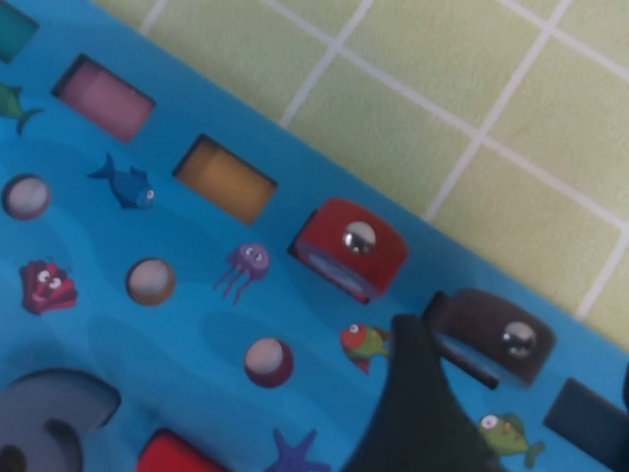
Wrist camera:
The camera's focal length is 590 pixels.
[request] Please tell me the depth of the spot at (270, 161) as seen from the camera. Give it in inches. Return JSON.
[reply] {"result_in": 6.5}
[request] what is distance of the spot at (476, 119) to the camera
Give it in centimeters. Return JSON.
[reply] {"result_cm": 17.4}
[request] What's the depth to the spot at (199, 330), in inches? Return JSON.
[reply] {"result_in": 6.2}
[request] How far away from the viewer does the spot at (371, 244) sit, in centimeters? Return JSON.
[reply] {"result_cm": 12.7}
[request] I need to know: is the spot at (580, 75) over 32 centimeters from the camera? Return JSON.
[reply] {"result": false}
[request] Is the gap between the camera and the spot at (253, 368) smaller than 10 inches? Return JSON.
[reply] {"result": true}
